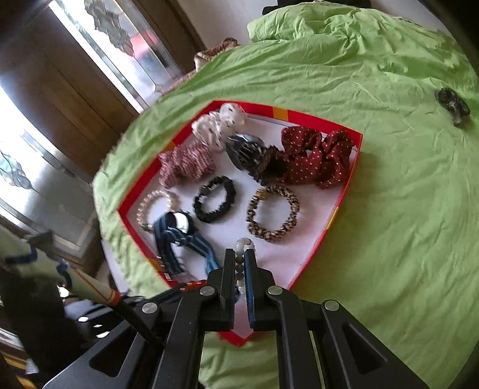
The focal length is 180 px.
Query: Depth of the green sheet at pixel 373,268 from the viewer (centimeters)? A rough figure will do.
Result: 13
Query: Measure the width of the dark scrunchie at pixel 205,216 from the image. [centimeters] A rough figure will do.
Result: 6
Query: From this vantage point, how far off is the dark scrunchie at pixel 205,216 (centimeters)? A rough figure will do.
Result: 21
